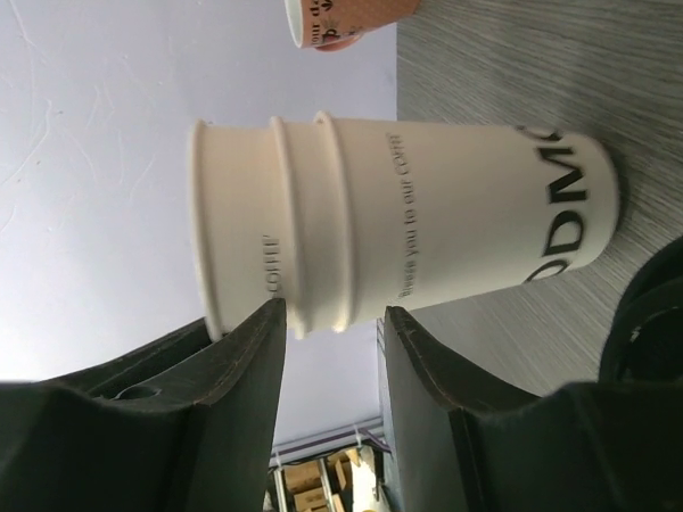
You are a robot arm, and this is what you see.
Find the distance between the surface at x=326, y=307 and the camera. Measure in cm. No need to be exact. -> 15 centimetres
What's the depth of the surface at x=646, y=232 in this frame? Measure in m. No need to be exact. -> 0.17 metres
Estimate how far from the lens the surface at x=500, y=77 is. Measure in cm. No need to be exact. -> 24 centimetres
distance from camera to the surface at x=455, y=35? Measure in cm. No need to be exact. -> 28 centimetres
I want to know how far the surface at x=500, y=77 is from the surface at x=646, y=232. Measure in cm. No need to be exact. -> 12 centimetres
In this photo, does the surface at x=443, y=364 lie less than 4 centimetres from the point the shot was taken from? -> no
